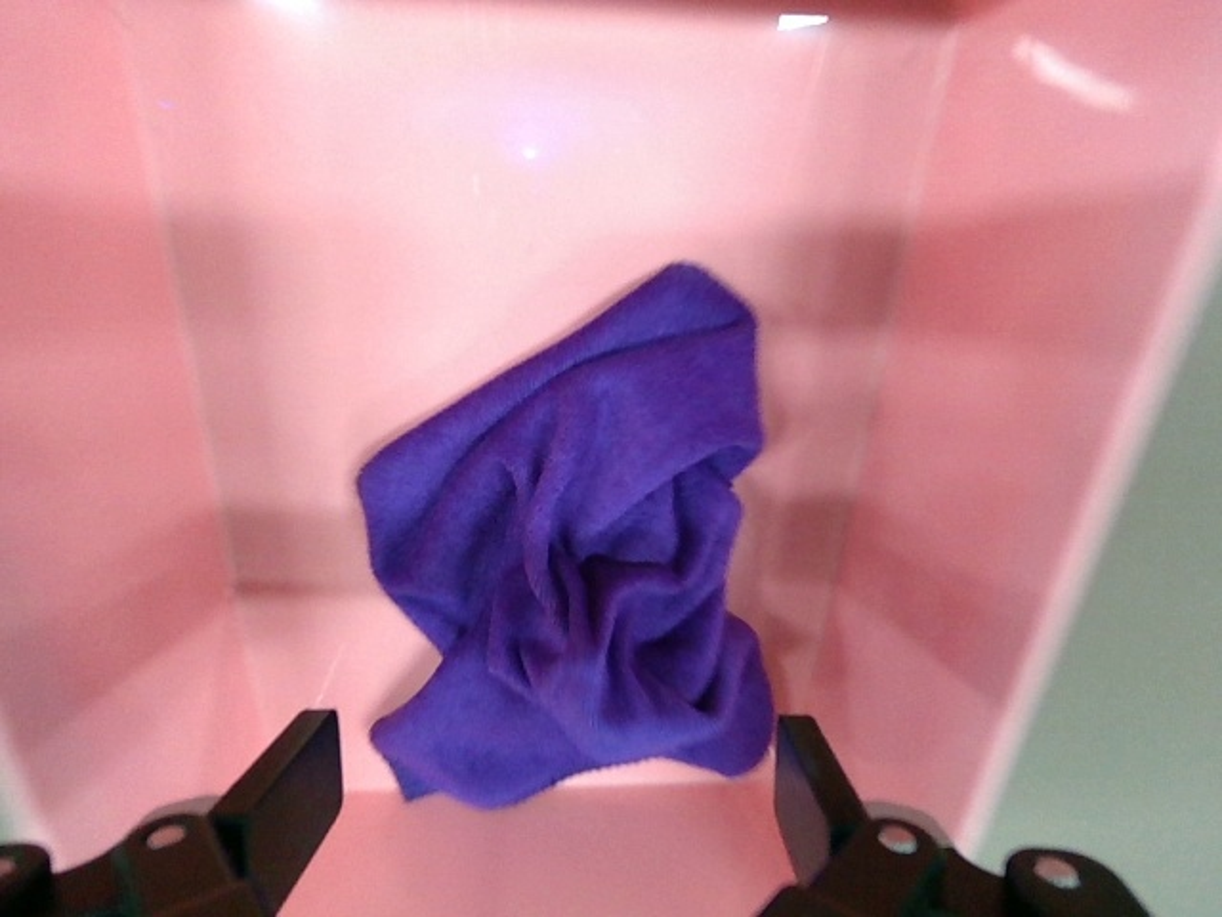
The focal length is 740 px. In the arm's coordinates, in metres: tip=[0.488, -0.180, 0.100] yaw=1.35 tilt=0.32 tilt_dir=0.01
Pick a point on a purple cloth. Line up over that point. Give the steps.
Purple cloth: pixel (554, 516)
Spot straight below the gripper: (560, 562)
Gap right in the picture ≈ -0.001 m
Gap up in the picture ≈ 0.015 m
Picture right, in the arm's axes = (cos(yaw), sin(yaw)) = (cos(1.35), sin(1.35)) = (0.219, 0.976)
Picture up, in the arm's axes = (-sin(yaw), cos(yaw)) = (-0.976, 0.219)
Move = gap right × picture right + gap up × picture up = -0.001 × (0.219, 0.976) + 0.015 × (-0.976, 0.219) = (-0.015, 0.002) m
Goal = tip + move = (0.488, -0.180) + (-0.015, 0.002) = (0.473, -0.178) m
Length of the move = √((-0.015)² + 0.002²) = 0.015 m
Lined up before the move (within 0.02 m)? 0.015 < 0.02, so yes
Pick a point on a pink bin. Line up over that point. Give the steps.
Pink bin: pixel (291, 218)
Spot straight below the gripper: (560, 562)
Gap right in the picture ≈ -0.071 m
Gap up in the picture ≈ 0.100 m
Picture right, in the arm's axes = (cos(yaw), sin(yaw)) = (cos(1.35), sin(1.35)) = (0.219, 0.976)
Picture up, in the arm's axes = (-sin(yaw), cos(yaw)) = (-0.976, 0.219)
Move = gap right × picture right + gap up × picture up = -0.071 × (0.219, 0.976) + 0.100 × (-0.976, 0.219) = (-0.113, -0.047) m
Goal = tip + move = (0.488, -0.180) + (-0.113, -0.047) = (0.375, -0.227) m
Length of the move = √((-0.113)² + (-0.047)²) = 0.122 m
Lined up before the move (within 0.02 m)? 0.122 ≥ 0.02, so no
